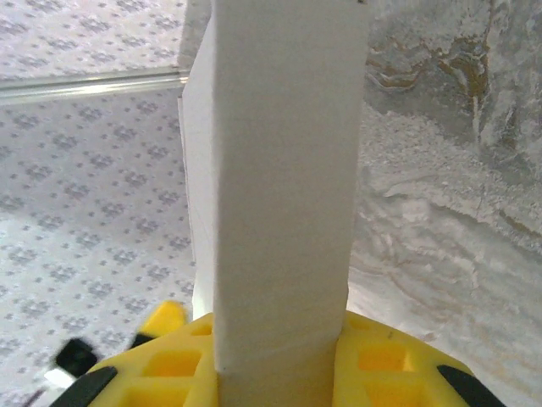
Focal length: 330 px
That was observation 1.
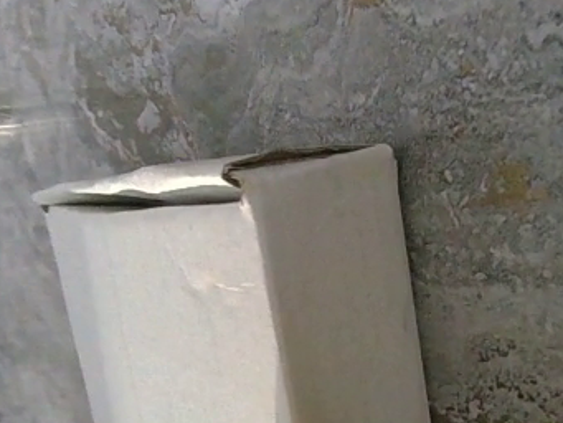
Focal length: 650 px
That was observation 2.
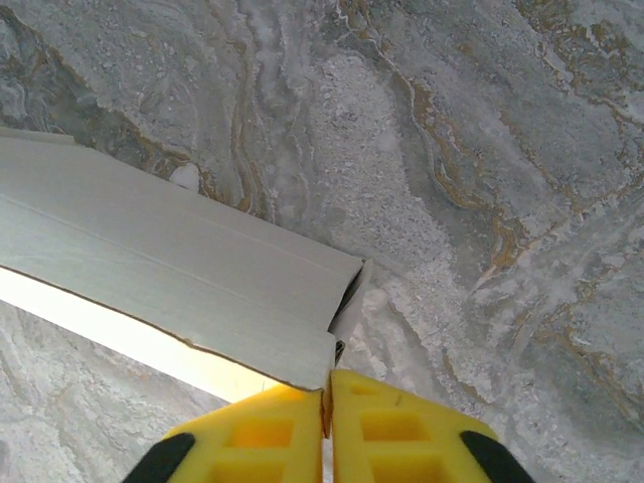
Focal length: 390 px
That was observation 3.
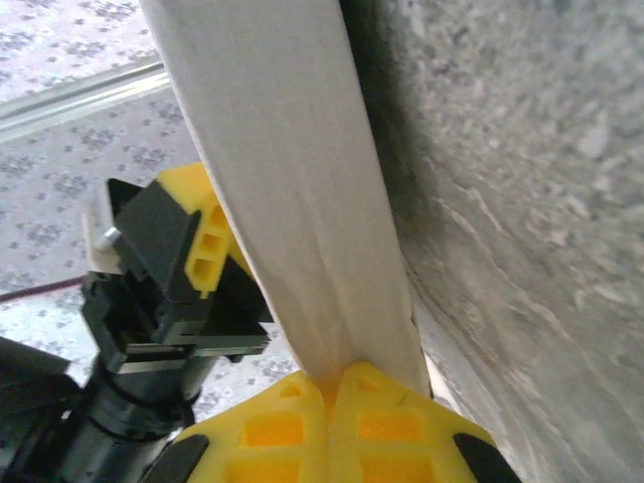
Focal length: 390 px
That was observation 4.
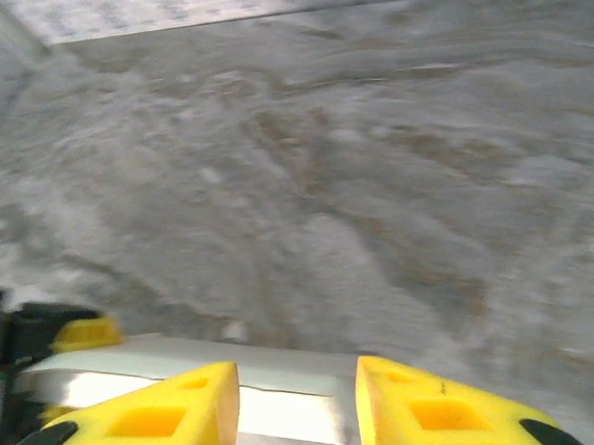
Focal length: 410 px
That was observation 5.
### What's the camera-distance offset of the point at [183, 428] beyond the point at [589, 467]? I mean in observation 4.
Approx. 6.3 inches

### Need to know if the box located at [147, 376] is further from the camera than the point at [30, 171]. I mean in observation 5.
No

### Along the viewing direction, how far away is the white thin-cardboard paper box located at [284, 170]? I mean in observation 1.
Approx. 2.4 inches

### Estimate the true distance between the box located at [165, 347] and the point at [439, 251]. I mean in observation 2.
Approx. 2.1 inches

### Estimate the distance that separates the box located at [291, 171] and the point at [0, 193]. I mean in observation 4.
Approx. 29.1 inches

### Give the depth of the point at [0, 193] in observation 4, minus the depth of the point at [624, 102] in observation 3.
15.1 inches

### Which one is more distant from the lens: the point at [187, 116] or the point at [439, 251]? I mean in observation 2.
The point at [187, 116]

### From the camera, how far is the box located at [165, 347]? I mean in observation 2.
Approx. 4.7 inches

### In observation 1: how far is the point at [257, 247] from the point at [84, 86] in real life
Approx. 34.3 inches

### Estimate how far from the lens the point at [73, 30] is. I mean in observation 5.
Approx. 26.1 inches

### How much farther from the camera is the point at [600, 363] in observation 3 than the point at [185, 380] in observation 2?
4.2 inches

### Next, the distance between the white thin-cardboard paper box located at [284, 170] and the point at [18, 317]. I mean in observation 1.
Approx. 33.8 inches

